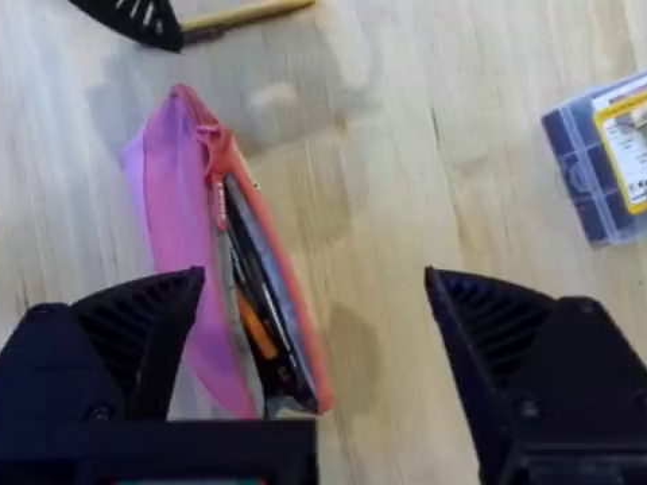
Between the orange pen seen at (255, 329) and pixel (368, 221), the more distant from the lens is pixel (368, 221).
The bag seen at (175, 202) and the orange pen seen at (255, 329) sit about 9.4 centimetres from each other.
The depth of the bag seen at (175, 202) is 30.0 centimetres.
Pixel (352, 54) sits 41.0 centimetres from the camera.
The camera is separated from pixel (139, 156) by 32.9 centimetres.
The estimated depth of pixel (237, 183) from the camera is 28.8 centimetres.
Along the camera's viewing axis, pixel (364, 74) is 41.2 centimetres out.
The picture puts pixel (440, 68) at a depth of 43.0 centimetres.
